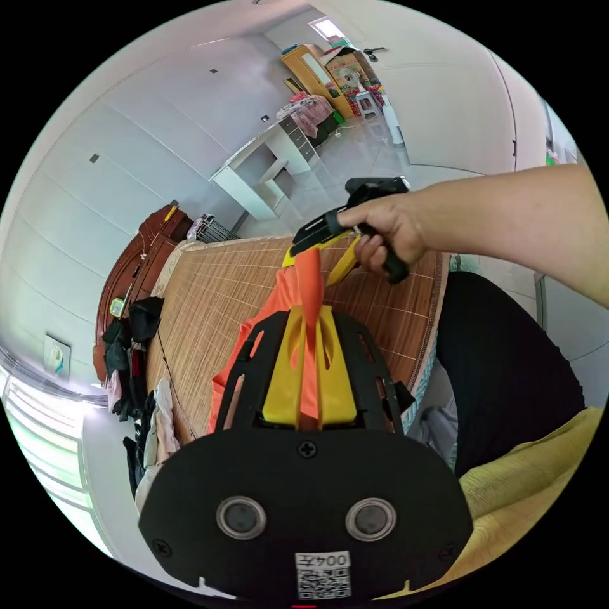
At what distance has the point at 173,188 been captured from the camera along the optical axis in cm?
174.6

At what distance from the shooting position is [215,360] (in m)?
0.669

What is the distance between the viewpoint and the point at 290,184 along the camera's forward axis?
2.478 meters

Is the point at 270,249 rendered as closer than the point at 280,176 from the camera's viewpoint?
Yes

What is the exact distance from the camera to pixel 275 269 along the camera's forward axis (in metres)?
0.660

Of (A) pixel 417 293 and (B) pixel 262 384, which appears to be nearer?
(B) pixel 262 384

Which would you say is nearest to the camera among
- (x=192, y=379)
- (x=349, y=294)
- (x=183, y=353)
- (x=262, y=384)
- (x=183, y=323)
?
(x=262, y=384)

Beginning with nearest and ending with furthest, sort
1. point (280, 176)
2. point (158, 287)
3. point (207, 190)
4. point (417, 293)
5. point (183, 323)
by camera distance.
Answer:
point (417, 293)
point (183, 323)
point (158, 287)
point (207, 190)
point (280, 176)

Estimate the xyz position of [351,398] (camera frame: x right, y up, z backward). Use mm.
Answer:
(19, -36, -67)

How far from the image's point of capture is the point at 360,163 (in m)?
1.853

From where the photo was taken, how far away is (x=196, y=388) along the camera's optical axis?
680 mm

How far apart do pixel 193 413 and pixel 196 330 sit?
429mm

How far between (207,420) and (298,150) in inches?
125.94

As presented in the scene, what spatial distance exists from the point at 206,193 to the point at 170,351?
2386 mm

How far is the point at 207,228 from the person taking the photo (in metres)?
1.938

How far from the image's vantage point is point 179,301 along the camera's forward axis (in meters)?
1.226

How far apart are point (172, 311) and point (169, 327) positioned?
142 mm

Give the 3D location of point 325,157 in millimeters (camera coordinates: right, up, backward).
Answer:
(332, 2613, -2408)

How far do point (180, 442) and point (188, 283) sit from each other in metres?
1.119

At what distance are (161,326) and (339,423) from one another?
1.862 m

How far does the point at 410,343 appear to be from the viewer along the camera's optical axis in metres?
0.321

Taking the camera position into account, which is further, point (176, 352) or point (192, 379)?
point (176, 352)

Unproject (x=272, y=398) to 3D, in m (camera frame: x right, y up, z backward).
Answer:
(-0.013, -0.036, -0.067)
